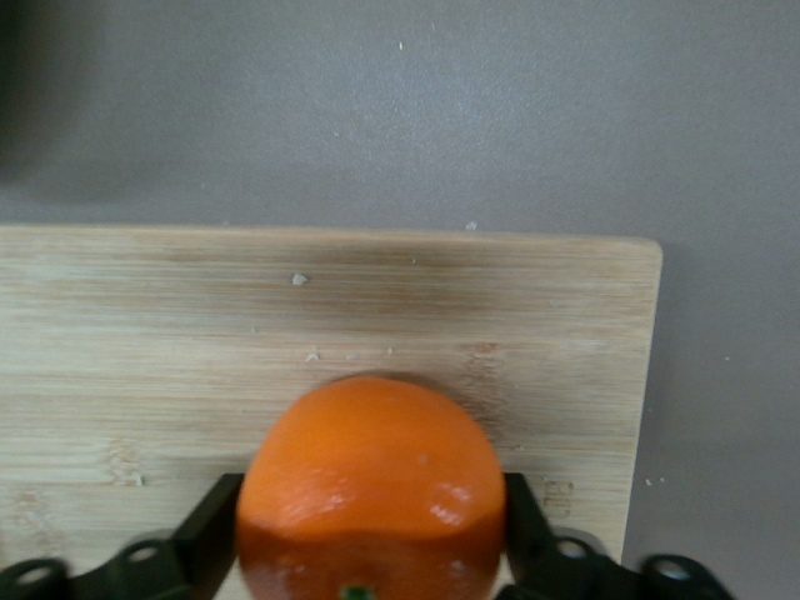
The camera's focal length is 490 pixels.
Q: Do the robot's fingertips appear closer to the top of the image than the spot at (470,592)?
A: Yes.
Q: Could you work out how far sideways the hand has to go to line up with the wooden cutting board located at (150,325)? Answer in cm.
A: Something like 7.3 cm to the left.
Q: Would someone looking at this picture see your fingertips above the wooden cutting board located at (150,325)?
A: No.
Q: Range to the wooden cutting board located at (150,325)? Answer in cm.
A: The depth is 15.9 cm.
